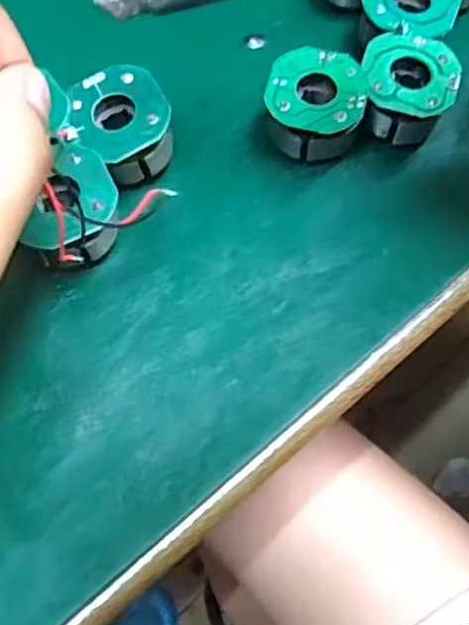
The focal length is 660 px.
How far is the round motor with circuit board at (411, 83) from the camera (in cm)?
21.2
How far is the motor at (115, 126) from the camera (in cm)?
20.0
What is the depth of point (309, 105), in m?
0.196
